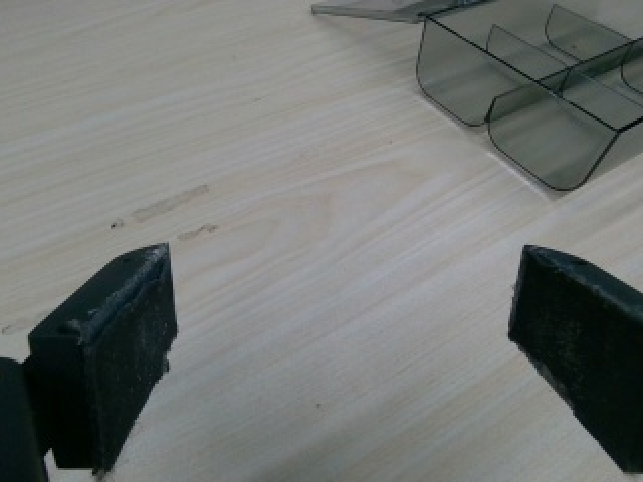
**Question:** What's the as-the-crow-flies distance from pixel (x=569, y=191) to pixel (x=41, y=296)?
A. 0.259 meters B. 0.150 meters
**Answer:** A

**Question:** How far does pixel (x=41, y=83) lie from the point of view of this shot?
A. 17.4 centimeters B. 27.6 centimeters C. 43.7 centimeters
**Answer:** B

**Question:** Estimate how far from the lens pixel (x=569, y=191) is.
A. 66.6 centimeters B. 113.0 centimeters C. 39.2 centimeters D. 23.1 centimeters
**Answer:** D

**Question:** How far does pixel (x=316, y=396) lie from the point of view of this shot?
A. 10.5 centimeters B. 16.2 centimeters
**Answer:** B

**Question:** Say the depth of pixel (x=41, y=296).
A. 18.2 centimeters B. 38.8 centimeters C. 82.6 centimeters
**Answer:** A

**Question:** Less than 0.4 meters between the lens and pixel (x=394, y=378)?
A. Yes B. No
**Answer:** A

